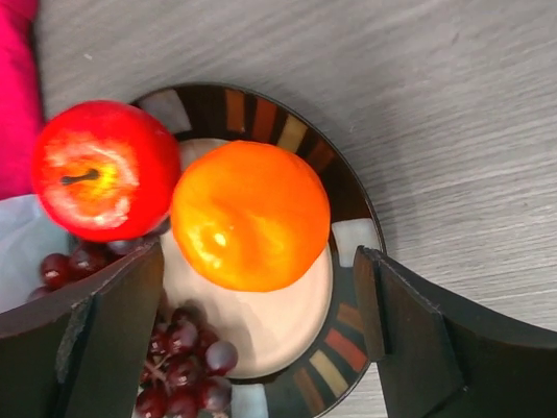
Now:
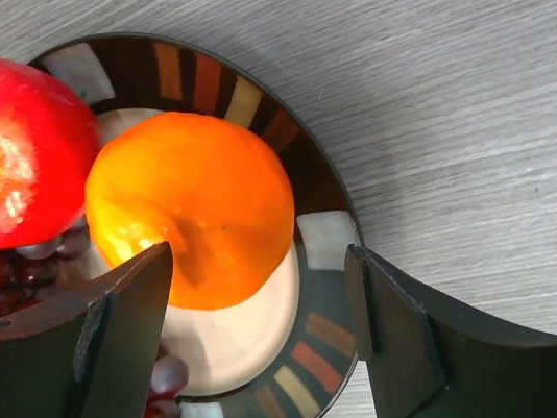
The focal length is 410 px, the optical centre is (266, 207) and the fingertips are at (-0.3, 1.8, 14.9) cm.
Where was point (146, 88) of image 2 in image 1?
[216, 123]
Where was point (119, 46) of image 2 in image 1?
[198, 92]
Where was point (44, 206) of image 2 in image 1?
[142, 209]
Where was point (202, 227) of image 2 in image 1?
[260, 227]
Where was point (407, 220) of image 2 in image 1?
[421, 229]
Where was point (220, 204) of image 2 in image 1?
[274, 210]
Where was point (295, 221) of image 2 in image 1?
[330, 227]
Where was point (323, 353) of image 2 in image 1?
[352, 338]
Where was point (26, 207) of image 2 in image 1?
[130, 209]
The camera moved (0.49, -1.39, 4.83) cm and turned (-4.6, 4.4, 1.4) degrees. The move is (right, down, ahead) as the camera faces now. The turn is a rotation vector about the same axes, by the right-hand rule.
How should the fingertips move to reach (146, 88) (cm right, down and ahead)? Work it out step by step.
Same point in image 1: (216, 123)
Lens distortion: small
With the camera's turn undone = (216, 123) rotated by (4.6, -4.4, -1.4) degrees = (180, 88)
Parallax in x = 180 - 146 = 34 px
Pixels from centre = 180 - 266 = -86 px
Depth = (focal length * move right - pixels from centre * move ahead) / parallax = (410 * 0.49 - (-86) * 4.83) / 34 = (200.9 - (-415.38)) / 34 = 616.28 / 34 = 18.1 cm
Right of the camera = (x - centre x) * depth / focal length = (146 - 266) * 18.1 / 410 = -5.3 cm
Down from the camera = (y - centre y) * depth / focal length = (88 - 207) * 18.1 / 410 = -5.3 cm
Offset = (right, down, depth) - fingertips = (-5.3, -5.3, 18.1) - (-0.3, 1.8, 14.9) = (-5.0, -7.1, 3.2) cm
Is that point where the fingertips would close? no
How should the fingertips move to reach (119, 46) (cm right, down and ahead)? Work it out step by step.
Same point in image 1: (198, 92)
Lens distortion: small
With the camera's turn undone = (198, 92) rotated by (4.6, -4.4, -1.4) degrees = (160, 56)
Parallax in x = 160 - 119 = 41 px
Pixels from centre = 160 - 266 = -106 px
Depth = (focal length * move right - pixels from centre * move ahead) / parallax = (410 * 0.49 - (-106) * 4.83) / 41 = (200.9 - (-511.98)) / 41 = 712.88 / 41 = 17.4 cm
Right of the camera = (x - centre x) * depth / focal length = (119 - 266) * 17.4 / 410 = -6.2 cm
Down from the camera = (y - centre y) * depth / focal length = (46 - 207) * 17.4 / 410 = -6.8 cm
Offset = (right, down, depth) - fingertips = (-6.2, -6.8, 17.4) - (-0.3, 1.8, 14.9) = (-5.9, -8.6, 2.5) cm
Is that point where the fingertips would close? no
